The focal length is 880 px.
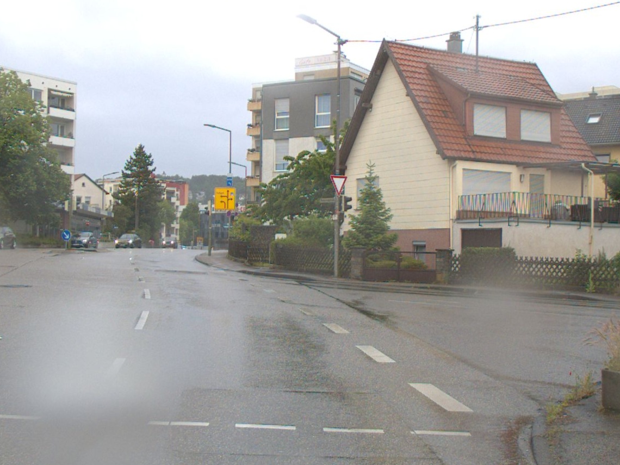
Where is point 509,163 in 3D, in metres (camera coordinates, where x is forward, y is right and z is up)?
(34.19, 7.73, 2.54)

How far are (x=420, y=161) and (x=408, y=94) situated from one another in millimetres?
2569

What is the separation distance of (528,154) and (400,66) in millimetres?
6081

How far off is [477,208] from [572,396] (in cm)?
2573

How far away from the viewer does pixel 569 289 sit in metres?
26.3

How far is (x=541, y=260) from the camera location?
88.5ft

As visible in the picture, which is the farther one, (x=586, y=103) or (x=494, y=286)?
(x=586, y=103)

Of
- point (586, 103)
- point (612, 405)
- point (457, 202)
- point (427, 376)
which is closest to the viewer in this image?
point (612, 405)

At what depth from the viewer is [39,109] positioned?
243 ft

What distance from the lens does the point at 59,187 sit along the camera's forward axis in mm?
74854

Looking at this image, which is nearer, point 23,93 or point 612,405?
point 612,405

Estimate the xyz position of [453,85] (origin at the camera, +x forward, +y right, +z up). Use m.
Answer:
(34.66, 5.65, 5.51)

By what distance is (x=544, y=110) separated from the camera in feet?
118

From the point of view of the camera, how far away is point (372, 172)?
1289 inches

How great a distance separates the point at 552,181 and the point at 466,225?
529 cm

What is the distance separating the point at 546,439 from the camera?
658 cm

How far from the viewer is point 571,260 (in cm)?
2643

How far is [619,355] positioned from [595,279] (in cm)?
1936

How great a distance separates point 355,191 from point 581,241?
10389mm

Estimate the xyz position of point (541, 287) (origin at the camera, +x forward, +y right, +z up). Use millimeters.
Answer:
(26702, 6996, -1589)

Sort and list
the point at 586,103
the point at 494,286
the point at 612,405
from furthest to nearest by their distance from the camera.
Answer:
1. the point at 586,103
2. the point at 494,286
3. the point at 612,405

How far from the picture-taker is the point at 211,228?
51.1 m
